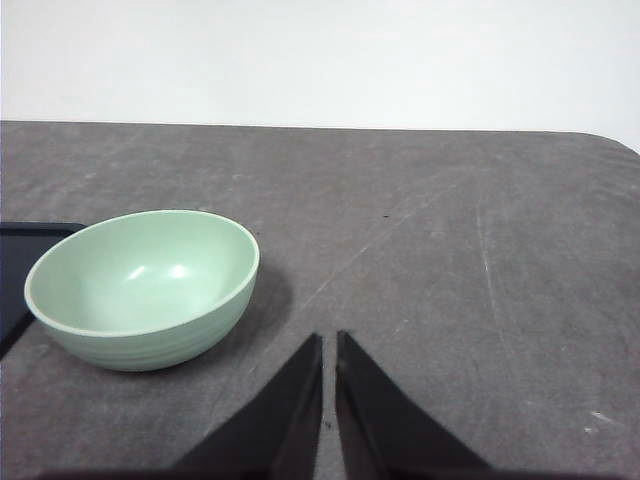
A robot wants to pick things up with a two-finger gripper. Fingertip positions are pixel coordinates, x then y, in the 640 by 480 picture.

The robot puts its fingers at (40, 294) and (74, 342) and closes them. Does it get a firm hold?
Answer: No

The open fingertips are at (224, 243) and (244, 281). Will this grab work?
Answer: No

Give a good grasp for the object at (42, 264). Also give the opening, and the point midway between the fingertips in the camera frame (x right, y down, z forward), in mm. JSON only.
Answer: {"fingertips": [[209, 298], [294, 280]], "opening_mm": 59, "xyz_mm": [-52, 35, 310]}

